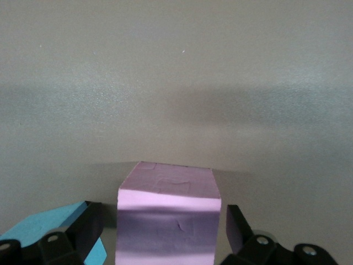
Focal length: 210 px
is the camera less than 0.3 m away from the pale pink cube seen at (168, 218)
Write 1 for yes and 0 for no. 1
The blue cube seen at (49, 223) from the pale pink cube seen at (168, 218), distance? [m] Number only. 0.103
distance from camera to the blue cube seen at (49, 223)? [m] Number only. 0.167
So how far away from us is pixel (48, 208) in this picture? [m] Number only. 0.198
